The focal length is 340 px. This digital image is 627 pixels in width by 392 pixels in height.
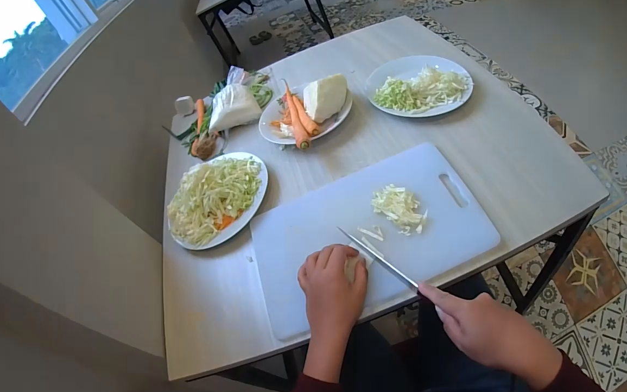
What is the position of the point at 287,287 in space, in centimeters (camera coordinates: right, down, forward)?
(-3.8, 13.5, 48.3)

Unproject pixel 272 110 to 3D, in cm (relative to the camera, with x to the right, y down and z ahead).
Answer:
(-9.0, -19.4, 73.3)

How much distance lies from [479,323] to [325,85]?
1.626 feet

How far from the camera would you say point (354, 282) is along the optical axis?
42.4cm

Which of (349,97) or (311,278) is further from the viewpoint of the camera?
(349,97)

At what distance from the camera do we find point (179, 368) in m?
0.45

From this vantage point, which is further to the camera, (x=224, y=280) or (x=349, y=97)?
(x=349, y=97)

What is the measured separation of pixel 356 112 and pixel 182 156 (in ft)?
1.45

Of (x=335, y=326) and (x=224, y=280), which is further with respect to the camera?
(x=224, y=280)

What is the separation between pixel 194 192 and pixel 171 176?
0.24 m

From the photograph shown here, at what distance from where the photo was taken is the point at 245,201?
0.59 meters

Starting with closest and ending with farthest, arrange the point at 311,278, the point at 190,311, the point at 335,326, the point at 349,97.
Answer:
the point at 335,326 < the point at 311,278 < the point at 190,311 < the point at 349,97

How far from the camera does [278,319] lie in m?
0.46

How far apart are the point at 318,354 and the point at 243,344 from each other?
0.411 ft

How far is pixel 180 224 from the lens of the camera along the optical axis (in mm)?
592

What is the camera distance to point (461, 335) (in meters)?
0.29

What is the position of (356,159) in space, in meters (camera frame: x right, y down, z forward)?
(0.077, -0.067, 0.599)

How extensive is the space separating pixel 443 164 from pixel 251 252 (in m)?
0.35

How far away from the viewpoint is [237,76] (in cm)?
81.1

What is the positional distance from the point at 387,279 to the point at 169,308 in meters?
0.38

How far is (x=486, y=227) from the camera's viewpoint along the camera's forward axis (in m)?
0.44

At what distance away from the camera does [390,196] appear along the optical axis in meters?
0.50

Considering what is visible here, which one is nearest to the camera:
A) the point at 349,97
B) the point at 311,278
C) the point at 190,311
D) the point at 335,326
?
the point at 335,326
